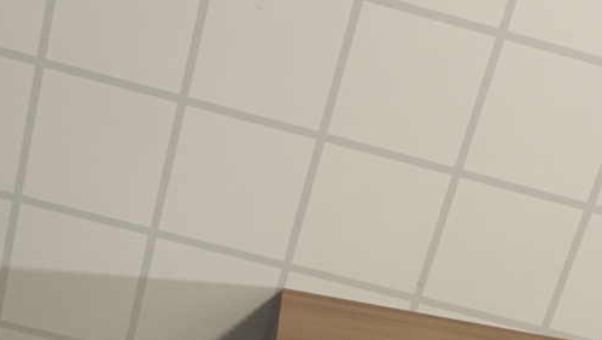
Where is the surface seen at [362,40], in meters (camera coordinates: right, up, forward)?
(0.016, 0.034, 0.218)

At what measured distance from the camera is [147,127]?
0.225 meters

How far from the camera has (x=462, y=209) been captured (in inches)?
8.96

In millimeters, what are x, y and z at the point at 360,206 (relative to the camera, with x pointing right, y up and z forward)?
(17, -10, 228)

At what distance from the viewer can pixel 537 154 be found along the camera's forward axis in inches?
8.80

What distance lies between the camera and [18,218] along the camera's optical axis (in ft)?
0.759

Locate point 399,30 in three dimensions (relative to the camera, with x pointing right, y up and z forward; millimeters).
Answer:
(26, 37, 217)

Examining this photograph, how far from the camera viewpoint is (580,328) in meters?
0.235

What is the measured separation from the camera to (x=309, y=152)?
22.5 centimetres

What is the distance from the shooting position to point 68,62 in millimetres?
221

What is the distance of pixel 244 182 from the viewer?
0.227 m

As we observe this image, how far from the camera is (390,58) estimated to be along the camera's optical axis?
21.9 cm
